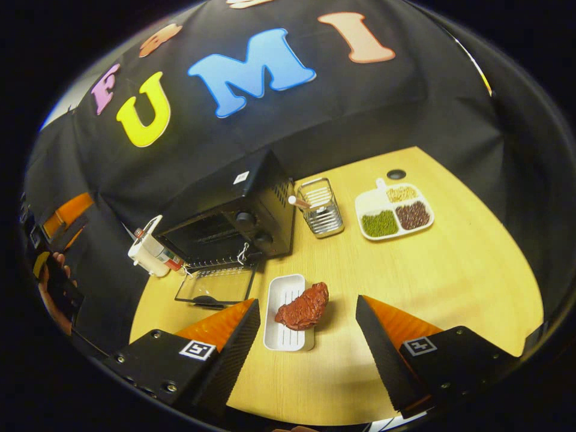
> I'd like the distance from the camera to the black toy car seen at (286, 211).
I can't answer that: there isn't a black toy car in the photo.
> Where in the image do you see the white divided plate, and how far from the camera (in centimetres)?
(394, 211), 36.0 cm
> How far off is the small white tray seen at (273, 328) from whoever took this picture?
~27.3 cm
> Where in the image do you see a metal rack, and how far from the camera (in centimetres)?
(322, 209), 42.2 cm
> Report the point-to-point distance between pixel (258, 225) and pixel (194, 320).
~36.2 cm
